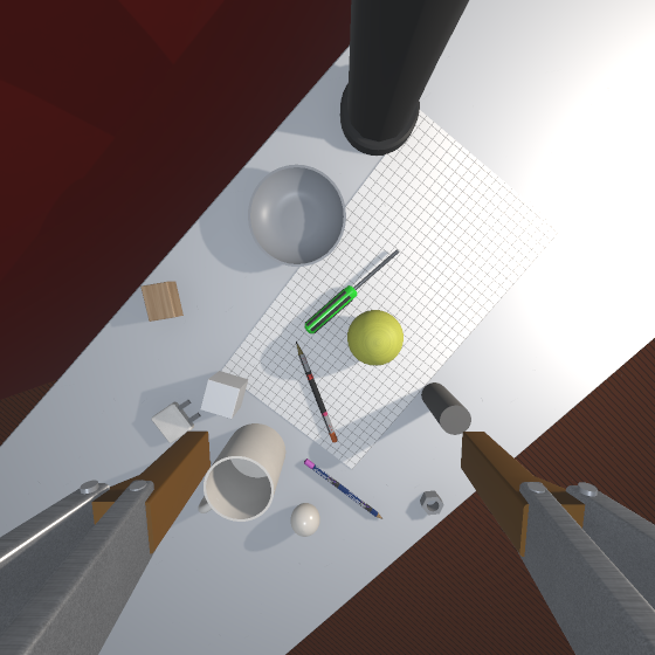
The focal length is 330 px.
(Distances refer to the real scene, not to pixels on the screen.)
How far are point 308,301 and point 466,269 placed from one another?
202 mm

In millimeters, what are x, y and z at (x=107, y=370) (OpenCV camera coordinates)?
(-299, 58, 448)

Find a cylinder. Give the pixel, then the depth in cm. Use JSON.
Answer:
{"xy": [446, 408], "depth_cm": 35.7}

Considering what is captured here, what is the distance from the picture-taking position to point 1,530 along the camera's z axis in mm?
488

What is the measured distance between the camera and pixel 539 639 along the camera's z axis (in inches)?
47.54

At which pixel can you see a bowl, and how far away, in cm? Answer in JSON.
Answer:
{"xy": [296, 215], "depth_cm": 40.7}

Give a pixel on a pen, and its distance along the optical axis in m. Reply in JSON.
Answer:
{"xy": [316, 394], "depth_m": 0.434}

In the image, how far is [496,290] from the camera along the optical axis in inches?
16.37

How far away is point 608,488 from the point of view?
1118 mm

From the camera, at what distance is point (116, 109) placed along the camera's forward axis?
20.07 inches

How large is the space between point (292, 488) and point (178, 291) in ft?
1.018

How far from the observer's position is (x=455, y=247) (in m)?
0.410

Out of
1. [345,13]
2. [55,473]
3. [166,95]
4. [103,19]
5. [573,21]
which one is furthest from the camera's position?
[345,13]

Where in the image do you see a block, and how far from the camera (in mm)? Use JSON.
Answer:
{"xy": [223, 394], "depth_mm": 404}

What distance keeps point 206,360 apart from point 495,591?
1.397 meters

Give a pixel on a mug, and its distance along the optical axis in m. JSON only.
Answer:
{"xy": [243, 478], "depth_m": 0.450}

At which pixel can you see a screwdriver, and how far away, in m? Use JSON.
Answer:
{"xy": [339, 301], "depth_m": 0.406}

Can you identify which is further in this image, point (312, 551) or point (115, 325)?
point (312, 551)

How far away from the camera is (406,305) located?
422 mm

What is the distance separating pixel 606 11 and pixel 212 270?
0.543m

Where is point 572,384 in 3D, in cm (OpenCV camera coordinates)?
(31.9, 7.4, 43.0)

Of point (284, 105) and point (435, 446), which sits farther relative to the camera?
point (284, 105)

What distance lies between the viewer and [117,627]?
505mm
